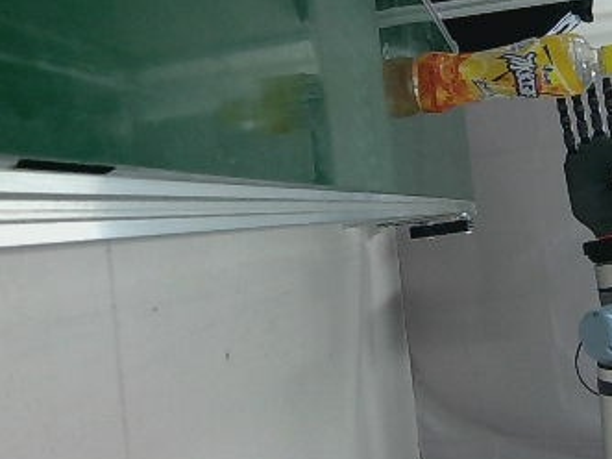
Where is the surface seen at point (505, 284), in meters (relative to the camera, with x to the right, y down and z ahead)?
(0.405, 0.112, 1.713)

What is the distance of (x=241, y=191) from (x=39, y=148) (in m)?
0.140

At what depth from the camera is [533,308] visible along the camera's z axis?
1700 millimetres

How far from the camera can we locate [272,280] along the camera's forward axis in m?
1.010

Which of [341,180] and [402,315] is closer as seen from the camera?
[341,180]

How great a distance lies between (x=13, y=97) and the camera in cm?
20.9

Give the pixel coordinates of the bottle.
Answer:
(516, 71)

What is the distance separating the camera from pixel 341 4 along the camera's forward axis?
0.577 metres

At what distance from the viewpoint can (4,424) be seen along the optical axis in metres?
0.532

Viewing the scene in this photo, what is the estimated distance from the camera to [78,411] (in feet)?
1.991

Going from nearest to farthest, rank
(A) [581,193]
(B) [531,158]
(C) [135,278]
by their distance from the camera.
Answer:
1. (C) [135,278]
2. (A) [581,193]
3. (B) [531,158]

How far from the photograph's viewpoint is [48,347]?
0.583m

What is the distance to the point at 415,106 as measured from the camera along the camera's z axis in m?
0.895

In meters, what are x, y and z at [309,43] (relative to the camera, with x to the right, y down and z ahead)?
(0.002, -0.105, 0.480)

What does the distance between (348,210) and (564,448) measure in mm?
1335

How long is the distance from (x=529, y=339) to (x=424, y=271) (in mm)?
255

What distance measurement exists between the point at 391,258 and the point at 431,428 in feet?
1.226

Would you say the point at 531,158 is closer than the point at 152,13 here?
No
